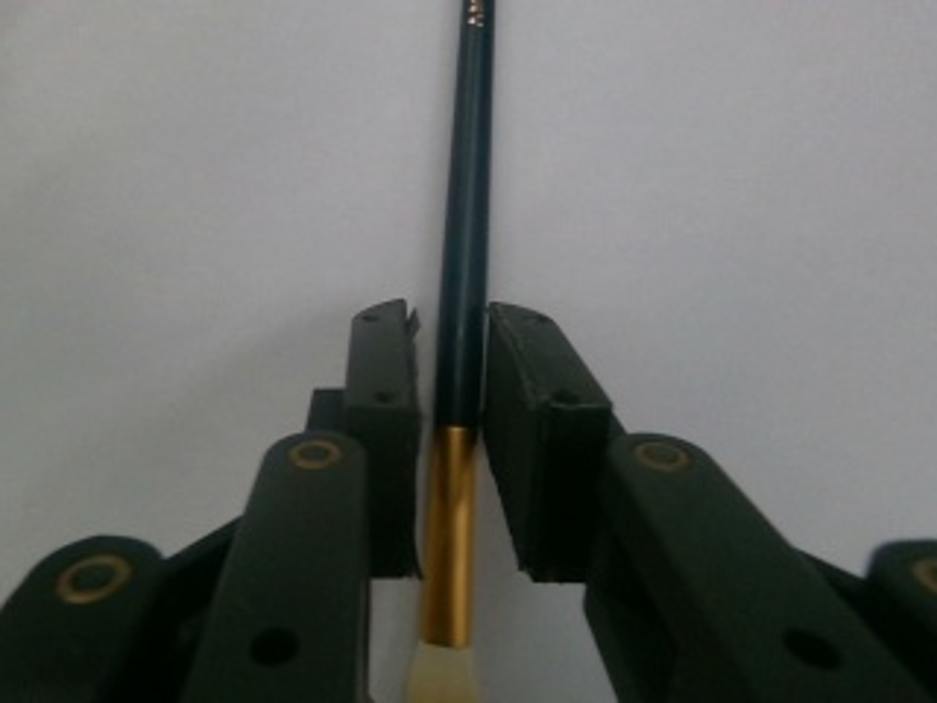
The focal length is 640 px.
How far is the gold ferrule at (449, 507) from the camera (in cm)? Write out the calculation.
Actual span ≈ 3.1 cm
Opposite edges: (444, 646), (453, 429)
Span in the image = sqrt((453 - 444)^2 + (646 - 429)^2) = 217 px
Depth = focal length * actual span / span in the image = 640 * 3.1 / 217 = 9.1 cm
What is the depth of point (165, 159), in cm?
11.6
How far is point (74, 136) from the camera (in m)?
0.12
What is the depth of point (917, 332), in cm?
11.5
